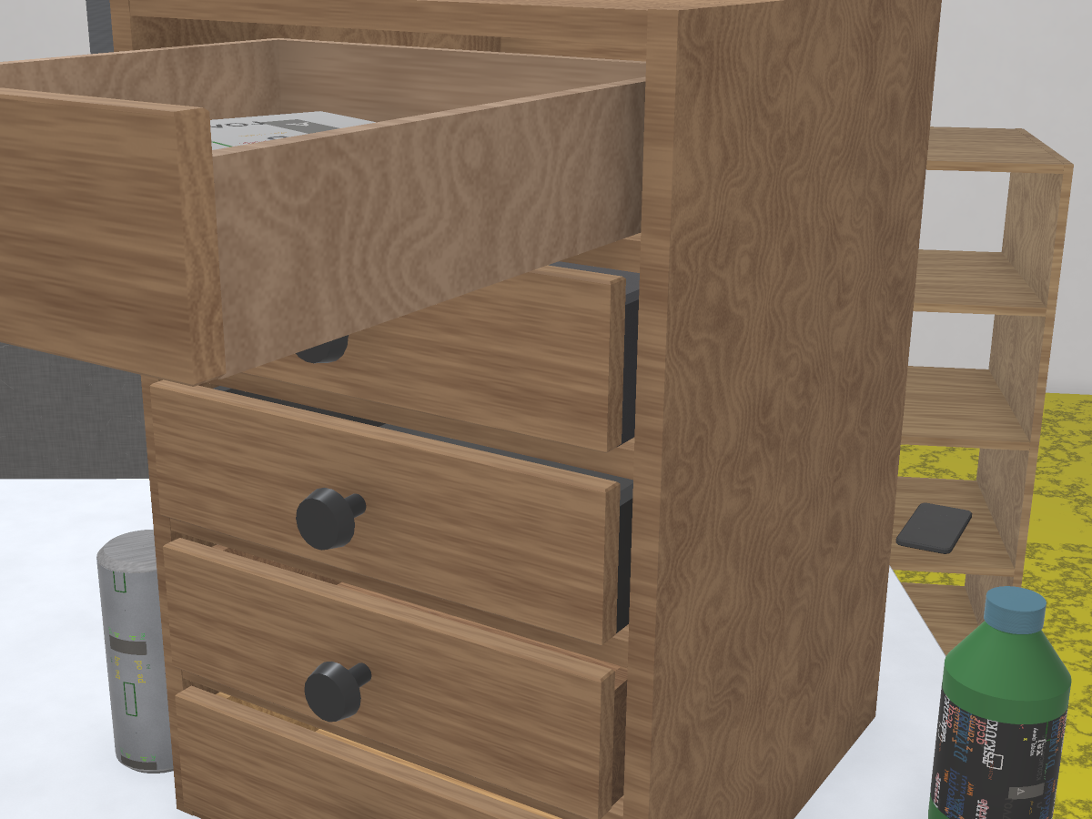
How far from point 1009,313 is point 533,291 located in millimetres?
1331

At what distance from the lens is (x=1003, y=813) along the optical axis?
2.499 ft

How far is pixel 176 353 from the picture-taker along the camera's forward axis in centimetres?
37.3

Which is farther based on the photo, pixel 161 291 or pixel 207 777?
pixel 207 777

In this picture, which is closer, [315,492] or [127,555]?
[315,492]

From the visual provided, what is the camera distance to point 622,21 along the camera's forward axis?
0.535 metres

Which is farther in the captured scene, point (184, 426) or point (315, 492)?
point (184, 426)

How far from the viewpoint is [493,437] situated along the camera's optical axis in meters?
0.619

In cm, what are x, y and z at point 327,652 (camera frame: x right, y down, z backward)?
(-10.4, 11.6, -69.2)

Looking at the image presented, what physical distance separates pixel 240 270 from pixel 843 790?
57.3 cm

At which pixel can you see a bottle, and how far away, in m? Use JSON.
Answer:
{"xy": [1001, 716], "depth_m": 0.745}

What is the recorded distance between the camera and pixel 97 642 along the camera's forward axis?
3.258 feet

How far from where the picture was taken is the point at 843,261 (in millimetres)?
713

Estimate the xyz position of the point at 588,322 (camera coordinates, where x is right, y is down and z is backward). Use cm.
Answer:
(1.6, -3.4, -56.4)

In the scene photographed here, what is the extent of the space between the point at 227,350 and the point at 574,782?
0.318 metres

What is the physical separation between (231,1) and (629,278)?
30.6cm

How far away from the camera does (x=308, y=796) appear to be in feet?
2.387

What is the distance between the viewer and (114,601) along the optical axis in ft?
2.641
